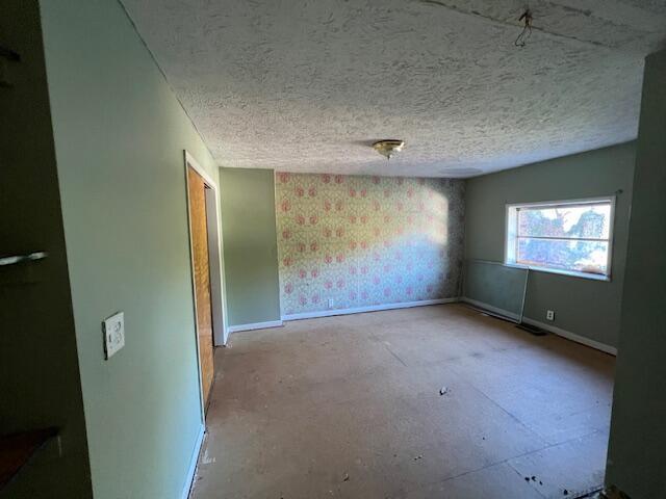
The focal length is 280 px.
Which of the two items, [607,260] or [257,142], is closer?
[257,142]

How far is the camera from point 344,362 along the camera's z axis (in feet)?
9.70

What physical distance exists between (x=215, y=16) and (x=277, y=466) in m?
2.30

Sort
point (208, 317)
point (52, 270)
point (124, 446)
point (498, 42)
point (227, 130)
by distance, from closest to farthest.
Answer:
point (52, 270) < point (124, 446) < point (498, 42) < point (227, 130) < point (208, 317)

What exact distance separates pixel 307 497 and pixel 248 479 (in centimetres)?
38

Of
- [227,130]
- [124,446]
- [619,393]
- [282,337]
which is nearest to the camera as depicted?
[124,446]

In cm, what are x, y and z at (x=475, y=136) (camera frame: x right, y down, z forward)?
(129, -103, 251)

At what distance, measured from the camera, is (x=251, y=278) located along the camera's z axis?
3.82m

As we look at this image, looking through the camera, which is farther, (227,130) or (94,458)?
(227,130)

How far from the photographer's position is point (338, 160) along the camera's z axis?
3.34 meters

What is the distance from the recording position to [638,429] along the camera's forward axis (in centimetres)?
134

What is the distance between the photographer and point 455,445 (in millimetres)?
1841

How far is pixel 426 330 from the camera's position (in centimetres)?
380

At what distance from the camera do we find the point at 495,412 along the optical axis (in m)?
2.15

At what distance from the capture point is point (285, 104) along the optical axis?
175cm

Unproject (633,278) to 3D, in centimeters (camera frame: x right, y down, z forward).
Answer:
(146, 14, 134)

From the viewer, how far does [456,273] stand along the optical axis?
16.8 feet

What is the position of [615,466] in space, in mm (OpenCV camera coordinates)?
(1478, 1135, 1446)

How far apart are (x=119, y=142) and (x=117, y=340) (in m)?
0.65

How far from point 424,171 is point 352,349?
9.12ft

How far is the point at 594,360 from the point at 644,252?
2.34 meters

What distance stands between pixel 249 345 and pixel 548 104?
3.64 m

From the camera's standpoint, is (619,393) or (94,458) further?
(619,393)
